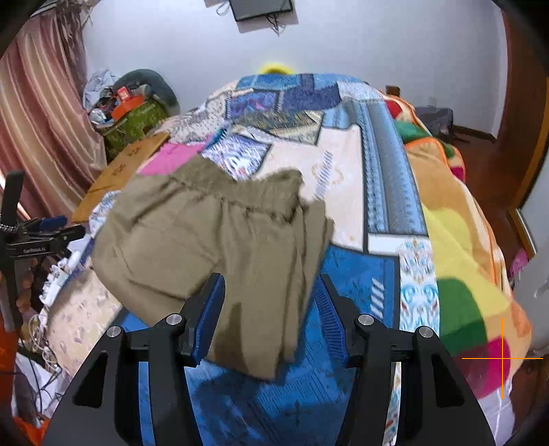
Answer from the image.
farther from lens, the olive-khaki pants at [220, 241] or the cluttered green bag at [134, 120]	the cluttered green bag
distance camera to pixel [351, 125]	39.1 centimeters
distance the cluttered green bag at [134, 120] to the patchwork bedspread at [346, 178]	159.2 centimeters
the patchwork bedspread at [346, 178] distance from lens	31.3 centimeters
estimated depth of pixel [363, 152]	34.4 centimeters
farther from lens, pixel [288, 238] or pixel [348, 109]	pixel [348, 109]
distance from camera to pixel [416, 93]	109.2 centimeters
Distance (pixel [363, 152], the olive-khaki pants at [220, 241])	30.7 centimeters
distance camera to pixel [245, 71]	124.7 centimeters
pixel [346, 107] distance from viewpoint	43.4 centimeters
